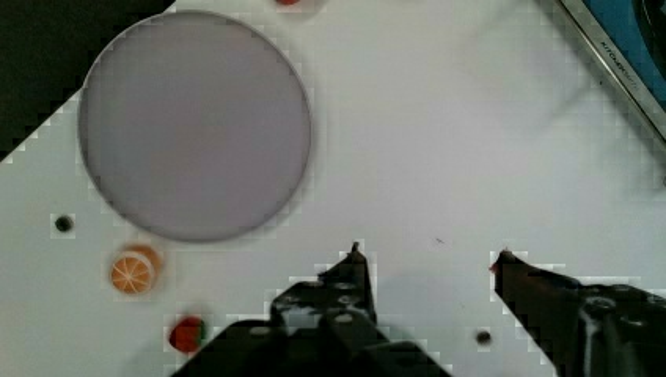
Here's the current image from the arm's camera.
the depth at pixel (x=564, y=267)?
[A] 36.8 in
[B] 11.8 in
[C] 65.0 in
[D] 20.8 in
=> D
